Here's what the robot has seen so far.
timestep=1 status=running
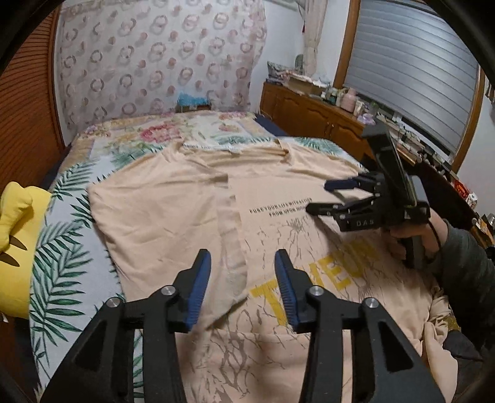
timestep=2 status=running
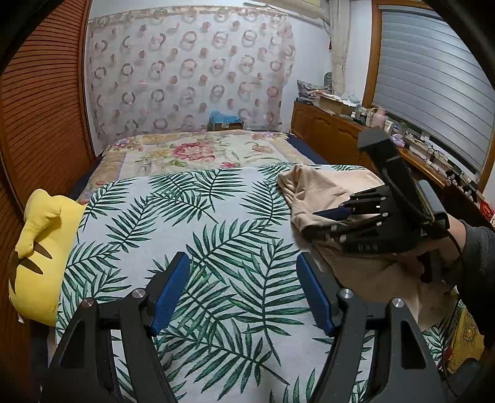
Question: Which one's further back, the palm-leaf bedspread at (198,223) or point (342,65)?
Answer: It would be point (342,65).

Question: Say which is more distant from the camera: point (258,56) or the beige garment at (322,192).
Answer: point (258,56)

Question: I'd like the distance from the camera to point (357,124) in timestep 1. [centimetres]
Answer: Maybe 118cm.

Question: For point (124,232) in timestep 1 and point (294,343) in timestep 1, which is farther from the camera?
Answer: Point (124,232) in timestep 1 is farther.

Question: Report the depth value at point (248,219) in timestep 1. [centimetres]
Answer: Close to 23cm.

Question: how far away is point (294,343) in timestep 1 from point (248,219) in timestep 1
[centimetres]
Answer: About 15cm.

